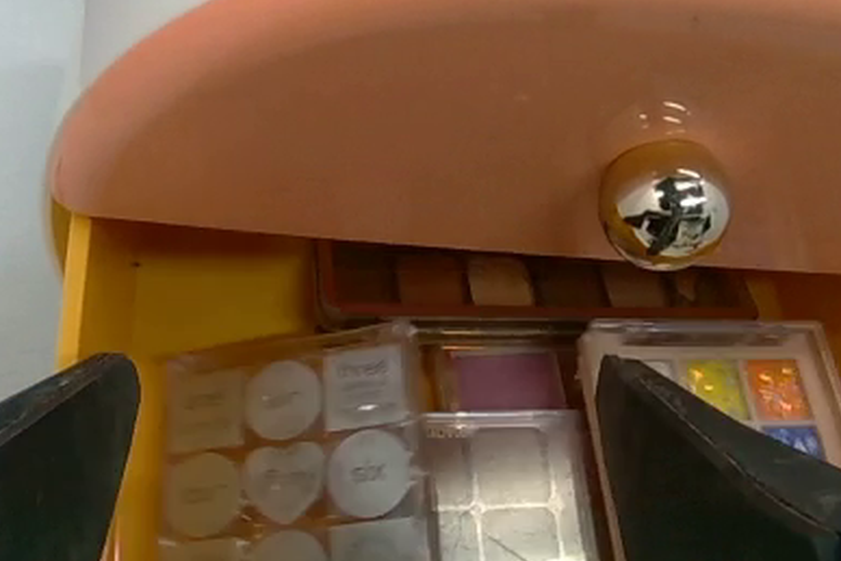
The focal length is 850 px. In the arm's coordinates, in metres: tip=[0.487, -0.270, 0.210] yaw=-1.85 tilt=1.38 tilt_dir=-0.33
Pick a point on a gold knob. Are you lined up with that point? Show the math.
Gold knob: pixel (666, 204)
Going straight down, the gripper lands at: (316, 469)
Error right in the image ≈ 0.046 m
Error up in the image ≈ 0.022 m
Image right, in the arm's axes = (cos(yaw), sin(yaw)) = (cos(-1.85), sin(-1.85)) = (-0.276, -0.961)
Image up, in the arm's axes = (-sin(yaw), cos(yaw)) = (0.961, -0.276)
Move = error right × image right + error up × image up = 0.046 × (-0.276, -0.961) + 0.022 × (0.961, -0.276) = (0.008, -0.050) m
Goal = tip + move = (0.487, -0.270) + (0.008, -0.050) = (0.495, -0.320) m
Distance to move = √(0.008² + (-0.050)²) = 0.051 m
Lined up (within 0.02 m)? 0.051 ≥ 0.02, so no
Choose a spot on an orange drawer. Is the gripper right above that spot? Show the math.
Orange drawer: pixel (584, 79)
Going straight down, the gripper lands at: (316, 469)
Error right in the image ≈ 0.027 m
Error up in the image ≈ 0.036 m
Image right, in the arm's axes = (cos(yaw), sin(yaw)) = (cos(-1.85), sin(-1.85)) = (-0.276, -0.961)
Image up, in the arm's axes = (-sin(yaw), cos(yaw)) = (0.961, -0.276)
Move = error right × image right + error up × image up = 0.027 × (-0.276, -0.961) + 0.036 × (0.961, -0.276) = (0.027, -0.036) m
Goal = tip + move = (0.487, -0.270) + (0.027, -0.036) = (0.514, -0.306) m
Distance to move = √(0.027² + (-0.036)²) = 0.045 m
Lined up (within 0.02 m)? 0.045 ≥ 0.02, so no
